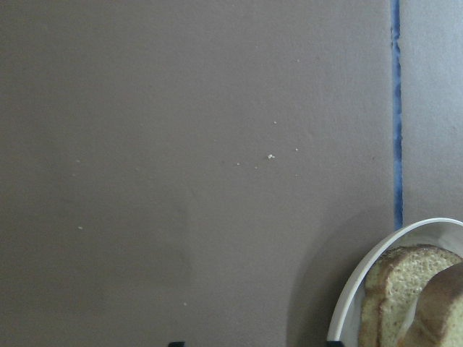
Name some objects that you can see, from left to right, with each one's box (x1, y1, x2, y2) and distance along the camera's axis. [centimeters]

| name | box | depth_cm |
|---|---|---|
| white bowl | [327, 218, 463, 347] | 28.0 |
| brown bread slice | [359, 245, 462, 347] | 24.7 |
| brown bread slice | [398, 262, 463, 347] | 20.1 |

